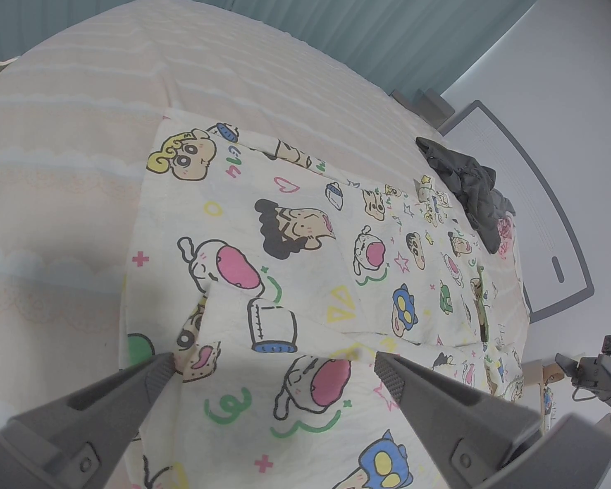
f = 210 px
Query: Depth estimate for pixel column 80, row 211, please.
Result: 8.0 centimetres
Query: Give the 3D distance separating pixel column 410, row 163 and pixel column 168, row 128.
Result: 50.8 centimetres
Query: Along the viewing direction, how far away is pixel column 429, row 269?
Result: 25.6 centimetres
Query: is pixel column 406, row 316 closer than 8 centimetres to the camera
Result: no
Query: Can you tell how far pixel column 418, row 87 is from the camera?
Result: 152.7 centimetres
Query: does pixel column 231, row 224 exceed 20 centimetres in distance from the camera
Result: no
